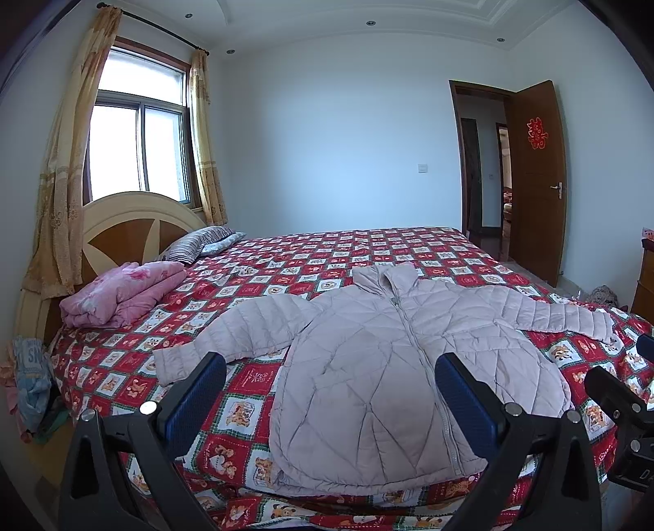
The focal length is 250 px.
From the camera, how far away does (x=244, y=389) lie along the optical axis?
43.3 centimetres

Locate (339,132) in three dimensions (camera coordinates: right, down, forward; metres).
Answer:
(0.095, -1.515, 2.229)

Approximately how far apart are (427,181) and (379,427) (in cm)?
253.6

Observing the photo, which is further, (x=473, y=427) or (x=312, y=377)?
(x=312, y=377)

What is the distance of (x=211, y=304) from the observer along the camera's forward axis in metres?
0.813

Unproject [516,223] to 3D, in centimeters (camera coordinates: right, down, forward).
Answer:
(224.7, -70.4, 235.5)

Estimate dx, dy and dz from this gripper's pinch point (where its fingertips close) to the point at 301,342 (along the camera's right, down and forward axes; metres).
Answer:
(-0.059, 0.091, 0.381)

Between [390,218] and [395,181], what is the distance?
1.289 ft

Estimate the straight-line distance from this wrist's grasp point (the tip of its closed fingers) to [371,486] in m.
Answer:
0.254

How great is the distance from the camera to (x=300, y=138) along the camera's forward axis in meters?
2.287

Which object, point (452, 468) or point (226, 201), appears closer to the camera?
point (452, 468)

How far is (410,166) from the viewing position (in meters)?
2.278

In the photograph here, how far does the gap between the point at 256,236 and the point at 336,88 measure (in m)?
1.868

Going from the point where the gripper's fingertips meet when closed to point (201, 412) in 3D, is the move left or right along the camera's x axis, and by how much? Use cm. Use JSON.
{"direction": "left", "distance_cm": 5.0}

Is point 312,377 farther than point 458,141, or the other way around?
point 458,141

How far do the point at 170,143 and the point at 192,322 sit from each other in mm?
1908

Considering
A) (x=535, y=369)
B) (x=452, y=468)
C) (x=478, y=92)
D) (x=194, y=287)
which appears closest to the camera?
(x=452, y=468)

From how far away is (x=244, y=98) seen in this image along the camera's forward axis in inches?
84.01

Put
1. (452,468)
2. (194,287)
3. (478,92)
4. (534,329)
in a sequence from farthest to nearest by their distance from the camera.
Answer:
1. (478,92)
2. (194,287)
3. (534,329)
4. (452,468)

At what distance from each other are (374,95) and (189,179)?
6.502 ft

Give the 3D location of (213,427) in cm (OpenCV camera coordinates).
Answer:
(-20.1, 25.2, 34.9)

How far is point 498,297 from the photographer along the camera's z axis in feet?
1.853

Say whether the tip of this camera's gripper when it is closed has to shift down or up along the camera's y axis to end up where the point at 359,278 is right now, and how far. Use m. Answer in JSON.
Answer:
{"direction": "up", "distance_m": 0.043}

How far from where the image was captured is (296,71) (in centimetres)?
197.5

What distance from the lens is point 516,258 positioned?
8.140ft

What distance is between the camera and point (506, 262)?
8.391ft

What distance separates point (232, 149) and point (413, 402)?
9.488 ft
